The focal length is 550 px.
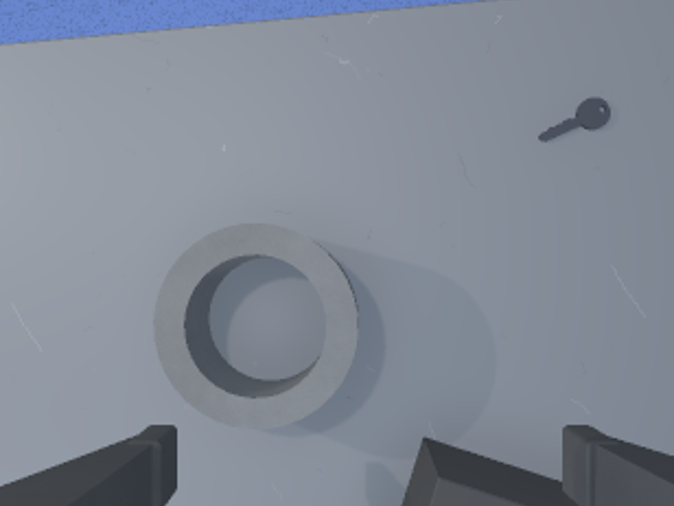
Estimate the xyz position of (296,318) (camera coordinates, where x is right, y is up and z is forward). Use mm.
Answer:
(-25, -41, 334)

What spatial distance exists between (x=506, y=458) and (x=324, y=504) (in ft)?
0.374

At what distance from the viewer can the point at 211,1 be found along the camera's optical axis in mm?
1195

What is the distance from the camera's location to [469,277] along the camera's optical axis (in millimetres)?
330

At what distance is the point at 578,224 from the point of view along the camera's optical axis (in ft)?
1.079

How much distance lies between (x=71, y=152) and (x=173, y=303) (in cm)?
13.2

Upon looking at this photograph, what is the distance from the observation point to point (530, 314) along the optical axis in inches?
12.91

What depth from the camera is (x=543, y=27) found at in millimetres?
334

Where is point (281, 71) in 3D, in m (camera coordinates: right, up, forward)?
(-0.034, 0.111, 0.340)

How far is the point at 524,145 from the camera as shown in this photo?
0.332 m

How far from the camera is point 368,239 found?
33.4 cm

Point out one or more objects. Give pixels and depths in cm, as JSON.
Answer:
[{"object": "key", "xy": [583, 119], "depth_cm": 32.8}]

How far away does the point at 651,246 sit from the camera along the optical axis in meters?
0.326

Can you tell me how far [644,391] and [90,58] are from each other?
15.49 inches

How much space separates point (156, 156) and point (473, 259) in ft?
0.673
